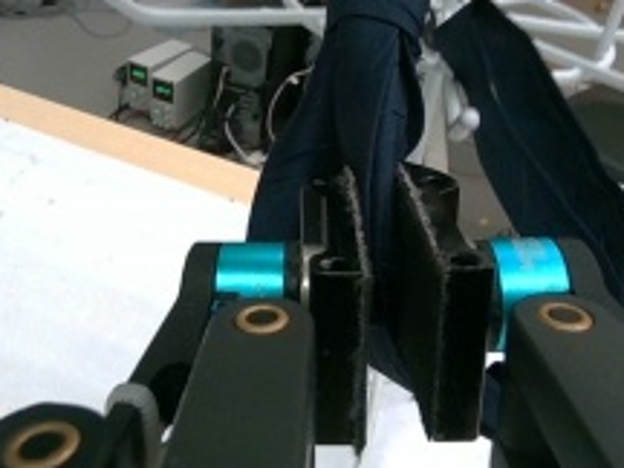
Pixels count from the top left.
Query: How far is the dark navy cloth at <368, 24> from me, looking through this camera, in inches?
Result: 3.9 inches.
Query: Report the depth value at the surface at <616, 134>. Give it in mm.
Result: 1107 millimetres.
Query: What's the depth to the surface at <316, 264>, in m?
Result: 0.084 metres.
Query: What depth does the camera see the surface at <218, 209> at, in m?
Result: 0.411 metres.
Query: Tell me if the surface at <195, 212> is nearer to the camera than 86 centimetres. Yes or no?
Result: Yes.
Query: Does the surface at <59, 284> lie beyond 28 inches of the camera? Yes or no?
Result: No.
